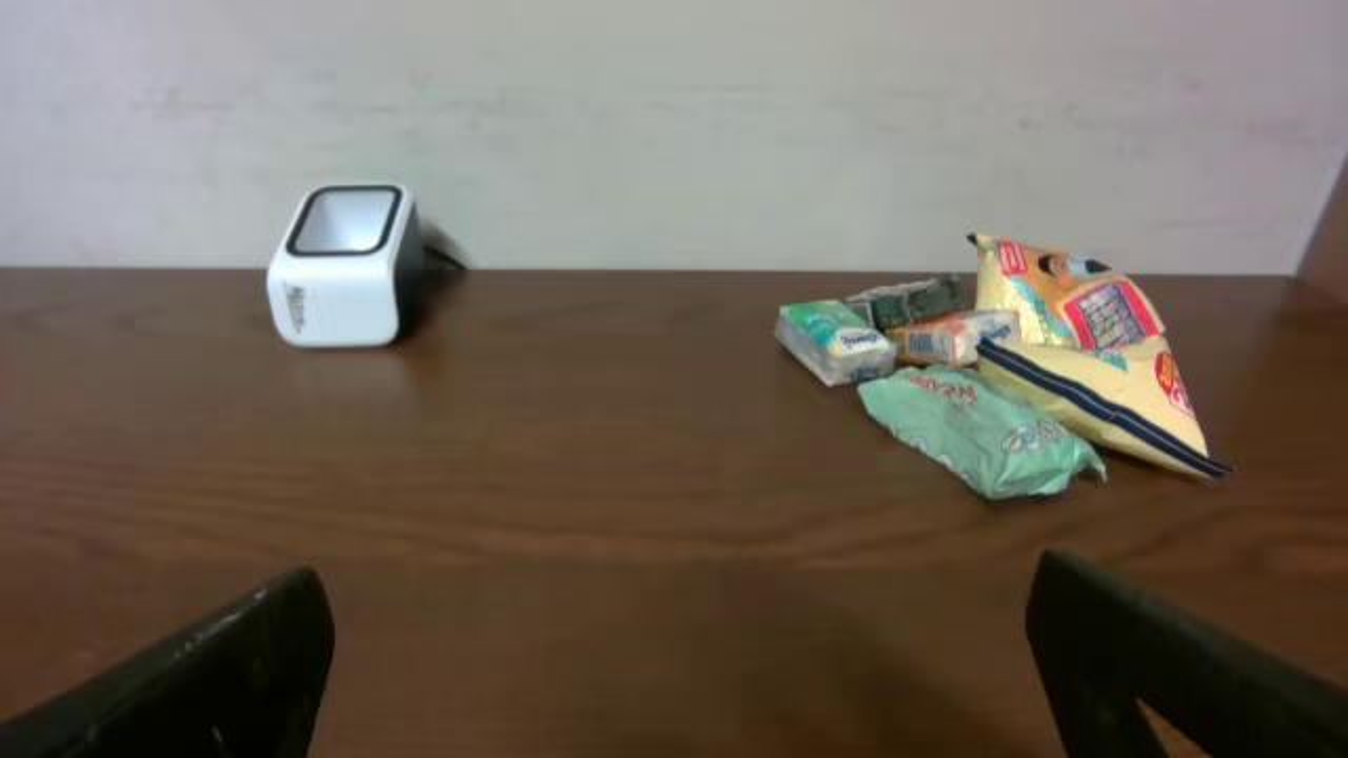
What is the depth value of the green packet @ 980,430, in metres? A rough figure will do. I'd say 0.35 metres.
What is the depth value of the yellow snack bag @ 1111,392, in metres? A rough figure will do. I'd say 0.35 metres.
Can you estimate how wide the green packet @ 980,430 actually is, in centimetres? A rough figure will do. Approximately 5 centimetres.
